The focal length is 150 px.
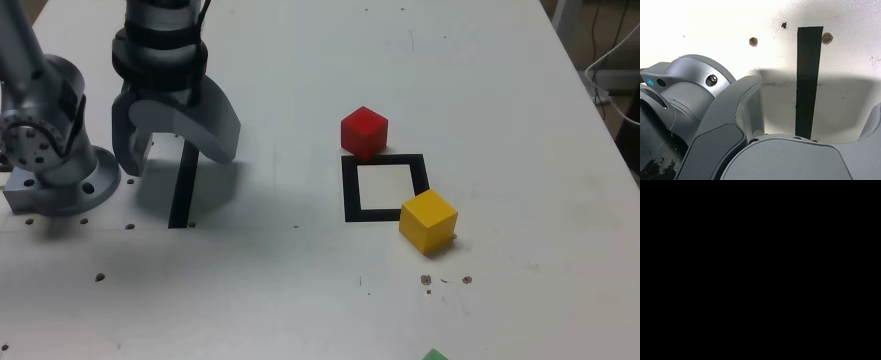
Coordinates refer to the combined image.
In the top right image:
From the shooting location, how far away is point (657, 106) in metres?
0.11

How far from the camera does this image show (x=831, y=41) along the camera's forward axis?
0.12 meters

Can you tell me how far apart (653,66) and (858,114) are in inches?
9.56

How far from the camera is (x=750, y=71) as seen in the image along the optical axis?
0.523ft

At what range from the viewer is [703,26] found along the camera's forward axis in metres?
0.14

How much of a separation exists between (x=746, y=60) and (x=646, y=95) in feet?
0.29

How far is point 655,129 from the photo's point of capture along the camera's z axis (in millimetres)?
104

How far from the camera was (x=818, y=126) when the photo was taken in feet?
0.58

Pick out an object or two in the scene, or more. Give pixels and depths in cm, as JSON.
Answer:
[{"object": "black strip", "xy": [808, 80], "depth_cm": 14.7}]

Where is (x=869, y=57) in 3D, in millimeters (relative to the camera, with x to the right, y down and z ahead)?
(91, -27, 120)

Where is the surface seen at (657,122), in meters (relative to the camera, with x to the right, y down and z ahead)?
(-0.075, 0.023, 0.107)

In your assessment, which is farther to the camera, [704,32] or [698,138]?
[704,32]

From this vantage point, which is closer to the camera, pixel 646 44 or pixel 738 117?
pixel 738 117

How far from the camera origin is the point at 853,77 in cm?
13.3

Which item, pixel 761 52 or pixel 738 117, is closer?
pixel 738 117

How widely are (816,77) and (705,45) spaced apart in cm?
11.9

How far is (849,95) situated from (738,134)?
0.412 ft

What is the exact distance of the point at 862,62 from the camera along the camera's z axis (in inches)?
4.88
